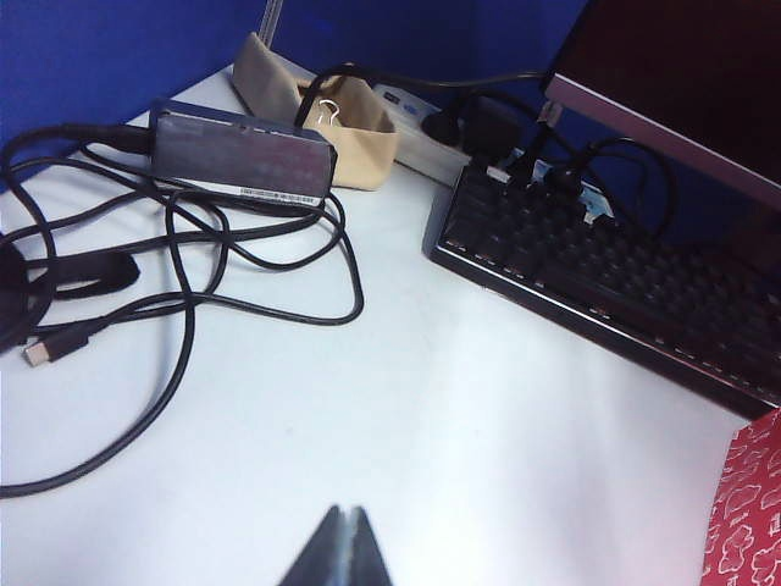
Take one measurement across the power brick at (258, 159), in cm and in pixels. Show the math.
Physical size: about 10.9 cm
Opposite edges: (152, 138), (332, 174)
Size in pixels = sqrt((332 - 152)^2 + (174 - 138)^2) = 184 px
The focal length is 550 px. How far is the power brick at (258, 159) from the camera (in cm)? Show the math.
Depth = focal length * physical size / size in pixels = 550 * 10.9 / 184 = 32.6 cm
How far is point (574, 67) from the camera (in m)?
0.360
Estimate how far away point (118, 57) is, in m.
0.345
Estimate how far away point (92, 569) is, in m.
0.182
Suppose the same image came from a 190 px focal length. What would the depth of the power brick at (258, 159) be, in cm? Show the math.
Depth = focal length * physical size / size in pixels = 190 * 10.9 / 184 = 11.3 cm
